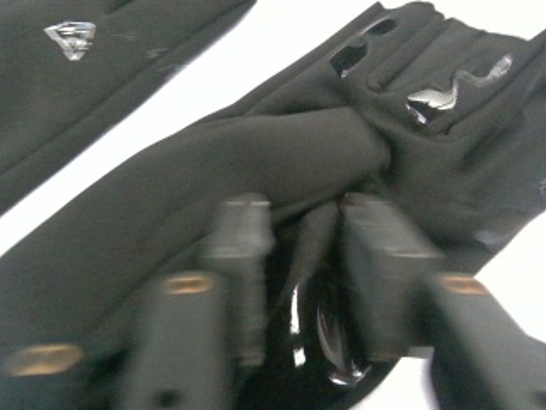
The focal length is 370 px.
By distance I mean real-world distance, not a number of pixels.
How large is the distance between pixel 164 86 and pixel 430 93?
0.303 ft

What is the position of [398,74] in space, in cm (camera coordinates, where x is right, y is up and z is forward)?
(4.0, 4.2, 12.0)

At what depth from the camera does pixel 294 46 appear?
0.142 meters

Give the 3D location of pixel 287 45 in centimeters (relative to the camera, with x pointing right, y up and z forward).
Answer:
(0.6, 6.2, 14.3)

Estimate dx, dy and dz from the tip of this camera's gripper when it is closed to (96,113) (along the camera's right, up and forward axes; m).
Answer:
(-0.072, 0.042, 0.020)

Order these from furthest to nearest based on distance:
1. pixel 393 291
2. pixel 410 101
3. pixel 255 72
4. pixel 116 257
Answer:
pixel 255 72, pixel 410 101, pixel 116 257, pixel 393 291

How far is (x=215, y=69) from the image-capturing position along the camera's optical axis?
140 millimetres

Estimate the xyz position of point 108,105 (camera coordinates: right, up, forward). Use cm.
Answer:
(-6.0, 3.6, 13.4)

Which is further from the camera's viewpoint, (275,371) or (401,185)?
(401,185)

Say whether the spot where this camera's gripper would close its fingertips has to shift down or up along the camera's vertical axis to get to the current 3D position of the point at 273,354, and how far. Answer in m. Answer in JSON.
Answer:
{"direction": "down", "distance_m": 0.025}

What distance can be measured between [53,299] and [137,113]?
0.072 m

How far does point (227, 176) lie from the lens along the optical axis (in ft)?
0.331

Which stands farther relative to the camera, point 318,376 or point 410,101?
point 410,101

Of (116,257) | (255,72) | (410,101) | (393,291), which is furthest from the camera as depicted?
(255,72)

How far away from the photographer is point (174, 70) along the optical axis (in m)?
0.140

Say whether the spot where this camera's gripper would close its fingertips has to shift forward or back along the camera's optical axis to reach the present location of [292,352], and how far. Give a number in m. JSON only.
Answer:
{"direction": "back", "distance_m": 0.030}

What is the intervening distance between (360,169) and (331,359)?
5.0cm

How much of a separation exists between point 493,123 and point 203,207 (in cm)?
8.6

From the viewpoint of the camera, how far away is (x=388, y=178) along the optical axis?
10.4 cm

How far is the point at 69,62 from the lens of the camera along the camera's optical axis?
0.138m

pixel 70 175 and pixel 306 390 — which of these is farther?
pixel 70 175

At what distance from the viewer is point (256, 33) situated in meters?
0.145

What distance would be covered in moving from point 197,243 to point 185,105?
0.061m

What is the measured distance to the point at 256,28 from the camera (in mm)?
146

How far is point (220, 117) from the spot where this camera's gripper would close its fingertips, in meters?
0.046

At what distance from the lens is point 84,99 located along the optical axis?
0.134 meters

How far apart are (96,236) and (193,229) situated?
0.024 meters
